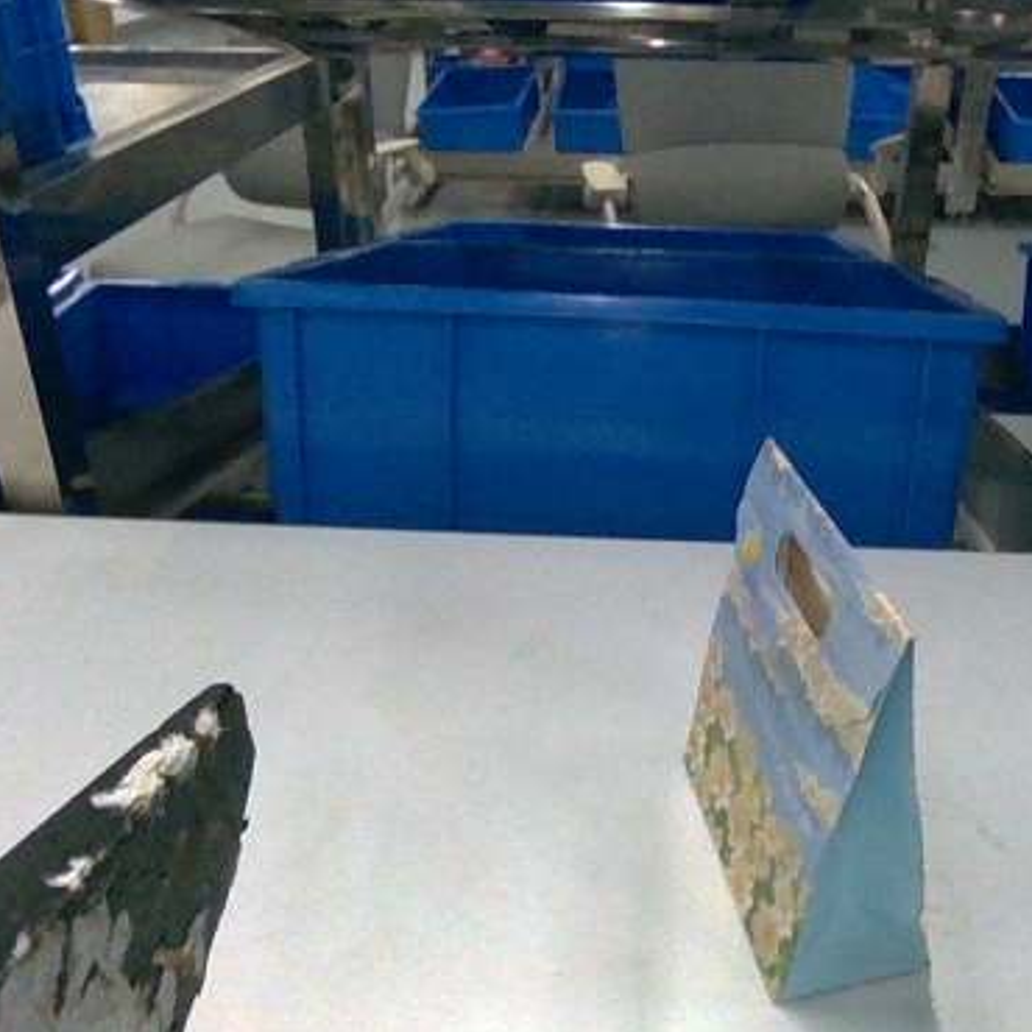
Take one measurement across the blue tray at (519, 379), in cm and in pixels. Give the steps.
True size ~ 44.2 cm
Edges: (263, 371), (974, 394)
Apparent size = sqrt((974 - 263)**2 + (394 - 371)**2) = 711 px
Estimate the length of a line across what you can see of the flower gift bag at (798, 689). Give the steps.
True size ~ 18.1 cm
Edges: (787, 460), (813, 992)
Apparent size = sqrt((813 - 787)**2 + (992 - 460)**2) = 533 px
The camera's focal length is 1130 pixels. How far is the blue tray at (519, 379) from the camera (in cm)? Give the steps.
Depth = focal length * true size / apparent size = 1130 * 44.2 / 711 = 70.2 cm
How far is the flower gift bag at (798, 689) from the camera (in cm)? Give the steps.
Depth = focal length * true size / apparent size = 1130 * 18.1 / 533 = 38.4 cm
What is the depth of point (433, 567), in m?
0.625
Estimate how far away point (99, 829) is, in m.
0.077
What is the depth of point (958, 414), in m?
0.693
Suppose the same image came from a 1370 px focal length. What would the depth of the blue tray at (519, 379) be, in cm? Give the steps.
Depth = focal length * true size / apparent size = 1370 * 44.2 / 711 = 85.2 cm
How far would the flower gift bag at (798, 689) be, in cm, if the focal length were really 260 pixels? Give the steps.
Depth = focal length * true size / apparent size = 260 * 18.1 / 533 = 8.8 cm
